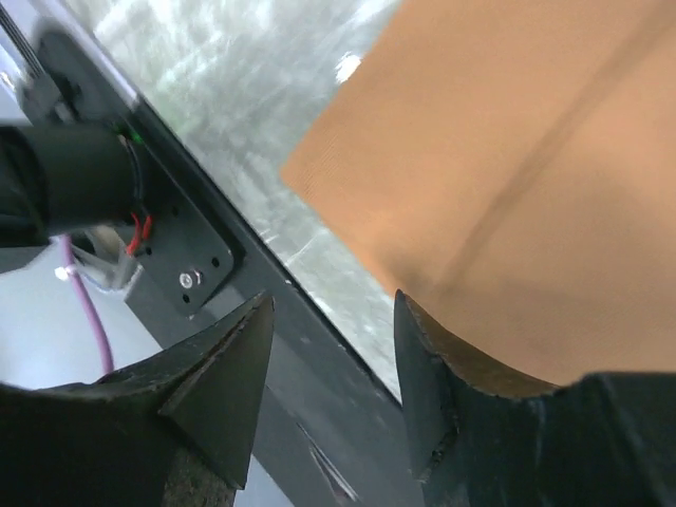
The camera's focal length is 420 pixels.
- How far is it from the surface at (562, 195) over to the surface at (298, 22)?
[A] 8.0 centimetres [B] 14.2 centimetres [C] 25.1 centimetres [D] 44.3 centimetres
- B
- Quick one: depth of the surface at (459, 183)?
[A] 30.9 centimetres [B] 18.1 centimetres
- B
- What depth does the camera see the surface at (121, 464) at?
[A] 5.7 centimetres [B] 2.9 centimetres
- A
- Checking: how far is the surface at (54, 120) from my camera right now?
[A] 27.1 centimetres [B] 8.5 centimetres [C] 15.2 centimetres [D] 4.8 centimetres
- A
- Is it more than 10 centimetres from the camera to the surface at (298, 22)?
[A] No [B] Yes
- B
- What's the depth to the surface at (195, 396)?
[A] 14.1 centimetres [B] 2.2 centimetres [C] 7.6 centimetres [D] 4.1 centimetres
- C
